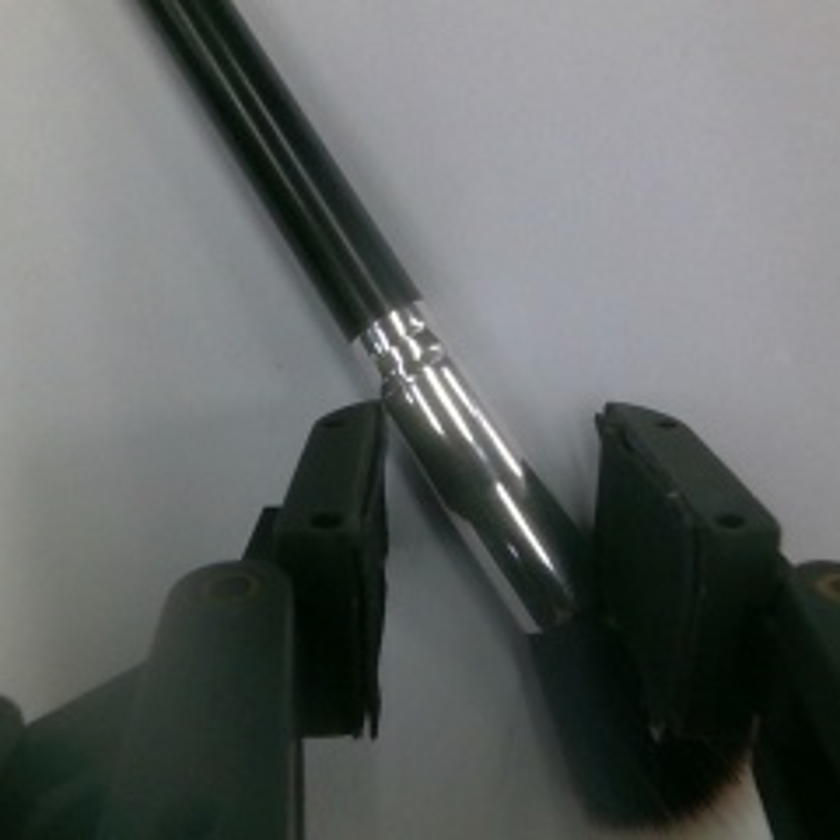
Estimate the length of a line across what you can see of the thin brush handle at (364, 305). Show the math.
True size ≈ 1.0 cm
Edges: (339, 321), (407, 279)
Size in the image = sqrt((407 - 339)^2 + (321 - 279)^2) = 80 px
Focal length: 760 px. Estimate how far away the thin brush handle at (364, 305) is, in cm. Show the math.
Distance = focal length * true size / size in the image = 760 * 1.0 / 80 = 9.5 cm
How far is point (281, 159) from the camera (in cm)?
9.5
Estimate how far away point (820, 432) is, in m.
0.112
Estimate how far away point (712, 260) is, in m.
0.114
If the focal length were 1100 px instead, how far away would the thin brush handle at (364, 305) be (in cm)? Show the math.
Distance = focal length * true size / size in the image = 1100 * 1.0 / 80 = 13.8 cm
